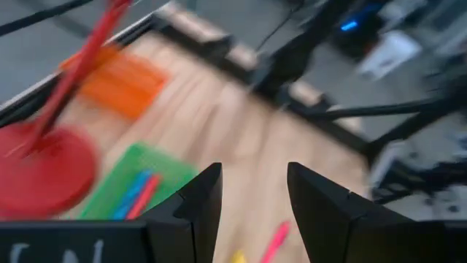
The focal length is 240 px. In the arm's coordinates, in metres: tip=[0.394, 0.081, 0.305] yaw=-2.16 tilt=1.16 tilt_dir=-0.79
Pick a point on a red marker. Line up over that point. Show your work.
Red marker: pixel (143, 196)
Going straight down, the gripper lands: below the picture
Gap right in the picture ≈ -0.040 m
Gap up in the picture ≈ 0.120 m
Picture right, in the arm's axes = (cos(yaw), sin(yaw)) = (cos(-2.16), sin(-2.16)) = (-0.556, -0.831)
Picture up, in the arm's axes = (-sin(yaw), cos(yaw)) = (0.831, -0.556)
Move = gap right × picture right + gap up × picture up = -0.040 × (-0.556, -0.831) + 0.120 × (0.831, -0.556) = (0.122, -0.033) m
New position = tip + move = (0.394, 0.081) + (0.122, -0.033) = (0.516, 0.048) m
Length of the move = √(0.122² + (-0.033)²) = 0.126 m
Lined up already (within 0.02 m)? 0.126 ≥ 0.02, so no
